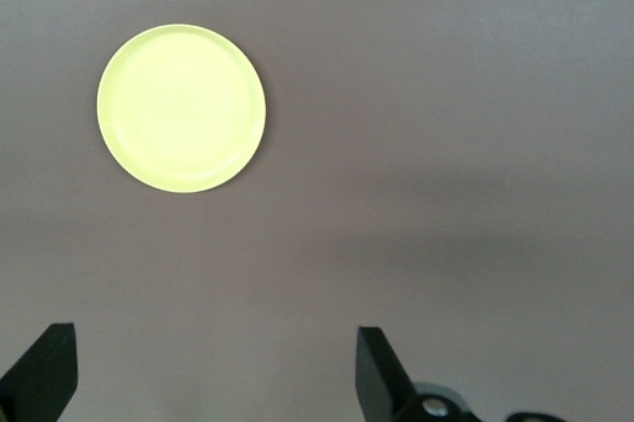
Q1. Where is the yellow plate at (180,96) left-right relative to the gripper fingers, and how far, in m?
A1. 0.067 meters to the left

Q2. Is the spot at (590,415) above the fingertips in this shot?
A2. no

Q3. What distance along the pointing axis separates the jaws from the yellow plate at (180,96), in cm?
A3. 38.4 centimeters

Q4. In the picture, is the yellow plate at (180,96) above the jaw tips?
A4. yes

